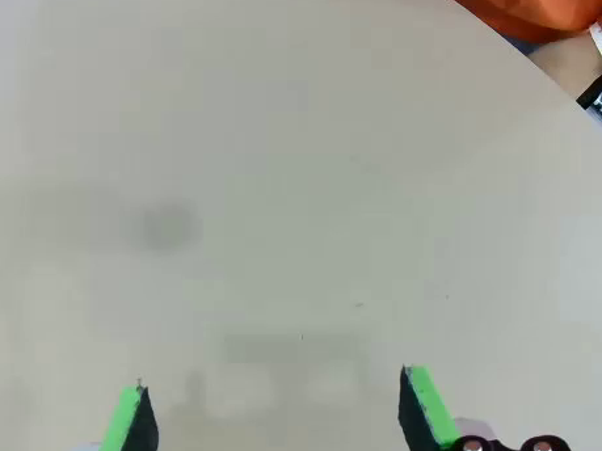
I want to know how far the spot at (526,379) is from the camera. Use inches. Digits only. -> 9.8
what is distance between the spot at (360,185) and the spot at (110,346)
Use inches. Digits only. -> 6.5
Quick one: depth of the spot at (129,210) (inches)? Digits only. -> 10.2
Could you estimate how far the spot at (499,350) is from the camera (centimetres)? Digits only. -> 25.0
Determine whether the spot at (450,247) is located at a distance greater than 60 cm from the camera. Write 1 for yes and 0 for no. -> 0
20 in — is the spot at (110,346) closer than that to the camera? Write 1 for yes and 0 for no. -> 1
